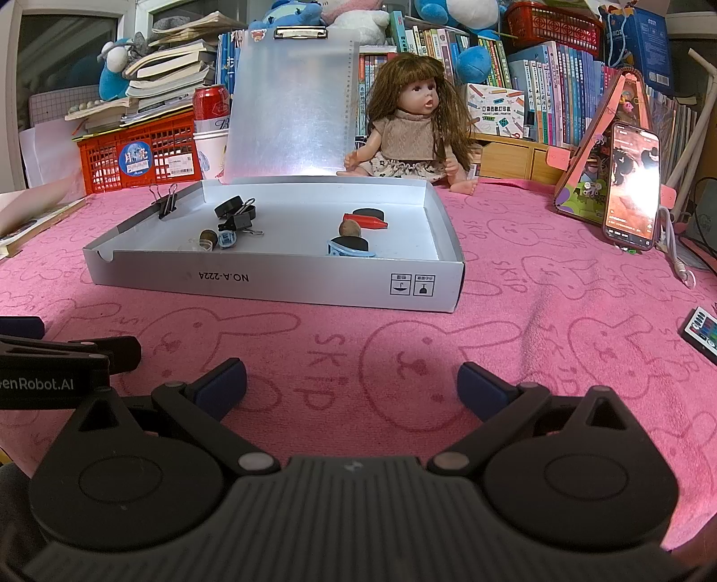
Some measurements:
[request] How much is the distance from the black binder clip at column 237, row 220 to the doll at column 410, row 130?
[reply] ~33.2 cm
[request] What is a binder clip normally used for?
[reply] Holding sheets of paper together.
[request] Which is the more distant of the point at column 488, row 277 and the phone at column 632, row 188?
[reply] The more distant is the phone at column 632, row 188.
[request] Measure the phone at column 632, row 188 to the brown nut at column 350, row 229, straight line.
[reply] About 37.4 cm, straight-line.
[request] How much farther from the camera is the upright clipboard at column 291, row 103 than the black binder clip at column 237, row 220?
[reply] 21.2 cm.
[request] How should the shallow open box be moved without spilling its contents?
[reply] Keep it level and support it from both sides.
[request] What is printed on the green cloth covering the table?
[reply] The cloth is pink, with rabbit outlines.
